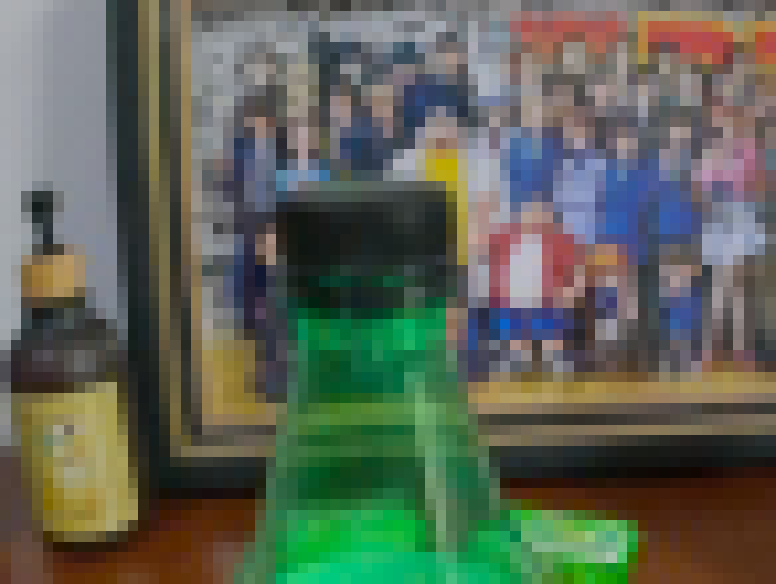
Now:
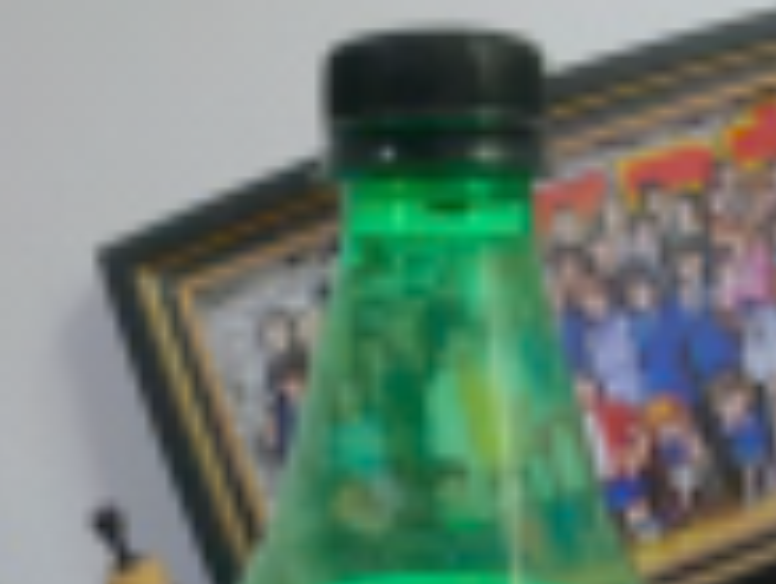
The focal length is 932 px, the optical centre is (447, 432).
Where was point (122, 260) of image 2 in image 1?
out of view
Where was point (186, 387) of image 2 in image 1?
[155, 94]
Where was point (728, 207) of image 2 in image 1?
[732, 93]
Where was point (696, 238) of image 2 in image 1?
[692, 111]
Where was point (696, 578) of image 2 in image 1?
[591, 428]
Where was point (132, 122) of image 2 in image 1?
out of view
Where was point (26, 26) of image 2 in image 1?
out of view
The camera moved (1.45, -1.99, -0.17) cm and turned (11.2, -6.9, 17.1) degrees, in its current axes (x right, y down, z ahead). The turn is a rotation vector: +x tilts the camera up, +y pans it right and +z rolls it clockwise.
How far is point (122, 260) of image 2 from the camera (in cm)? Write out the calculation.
Match in image 1: out of view, so can't triangulate
Depth ≈ 54.3 cm
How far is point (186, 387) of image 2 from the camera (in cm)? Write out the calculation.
Match in image 1: (155, 94)
Lens distortion: too large to triangulate
Depth ≈ 55.6 cm
